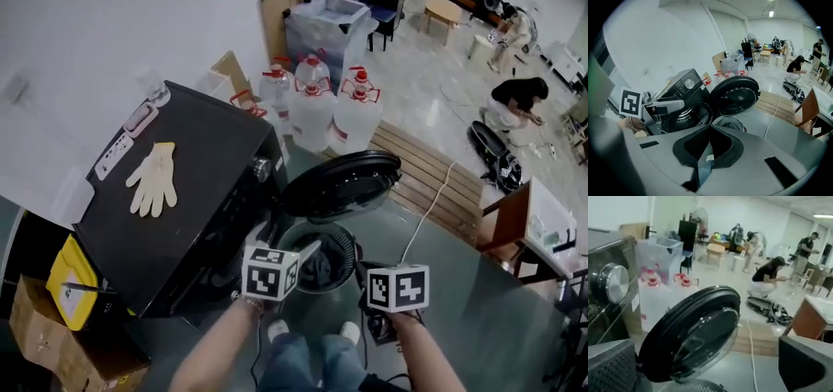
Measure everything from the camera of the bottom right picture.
The camera is separated from the spot at pixel (x=595, y=286) by 15.7 cm.
From where the picture was taken, the spot at pixel (x=770, y=323) is about 189.9 cm away.
Seen from the camera, the spot at pixel (x=635, y=196) lies at a depth of 114.0 cm.
As the crow flies, the spot at pixel (x=600, y=243) to the spot at pixel (x=595, y=286) is 6.7 cm.
Between the spot at pixel (x=715, y=278) and the spot at pixel (x=627, y=251), the lens is nearest to the spot at pixel (x=627, y=251).
The 3D distance between the spot at pixel (x=770, y=323) and the spot at pixel (x=627, y=251) comes to 204.9 cm.
The distance of the spot at pixel (x=721, y=337) from the spot at pixel (x=715, y=278) is about 246.4 cm.
